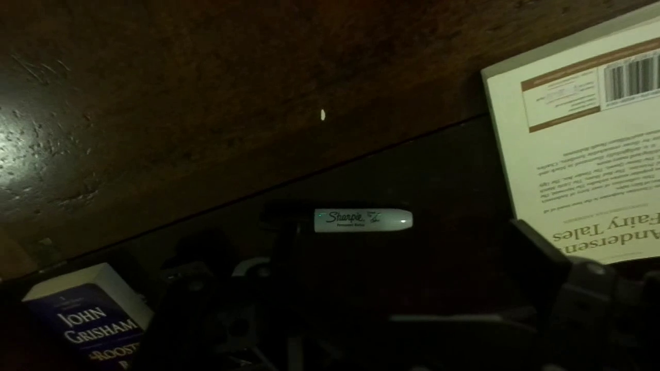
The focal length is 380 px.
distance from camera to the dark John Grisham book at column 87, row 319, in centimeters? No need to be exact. Around 41 centimeters
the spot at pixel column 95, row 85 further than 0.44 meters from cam No
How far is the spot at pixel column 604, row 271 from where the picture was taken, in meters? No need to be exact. Around 0.11 meters
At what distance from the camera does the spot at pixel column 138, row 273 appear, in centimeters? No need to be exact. Around 41 centimeters
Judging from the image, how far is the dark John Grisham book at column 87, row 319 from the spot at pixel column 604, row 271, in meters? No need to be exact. Around 0.47 meters
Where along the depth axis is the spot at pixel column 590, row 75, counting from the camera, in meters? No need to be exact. Around 0.24 meters
